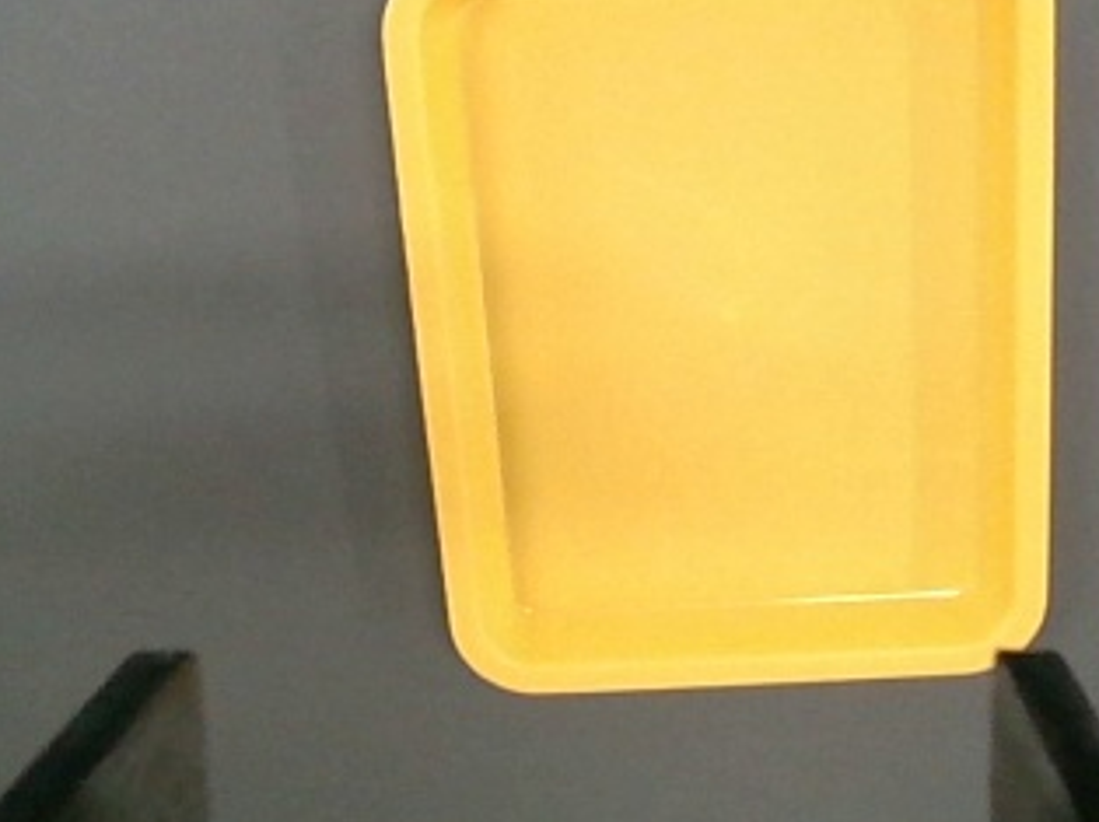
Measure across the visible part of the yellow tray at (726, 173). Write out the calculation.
Actual size ≈ 26.3 cm
Edge pixels: (415, 324), (1047, 289)
Size in pixels = √((1047 − 415)² + (324 − 289)²) = 633 px
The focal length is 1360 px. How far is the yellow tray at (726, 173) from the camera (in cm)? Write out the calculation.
Depth = focal length × actual size / size in pixels = 1360 × 26.3 / 633 = 56.5 cm
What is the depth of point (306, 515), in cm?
62.3
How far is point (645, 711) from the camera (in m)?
0.645
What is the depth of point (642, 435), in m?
0.607
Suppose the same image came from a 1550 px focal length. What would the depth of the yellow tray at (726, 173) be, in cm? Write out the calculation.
Depth = focal length × actual size / size in pixels = 1550 × 26.3 / 633 = 64.4 cm
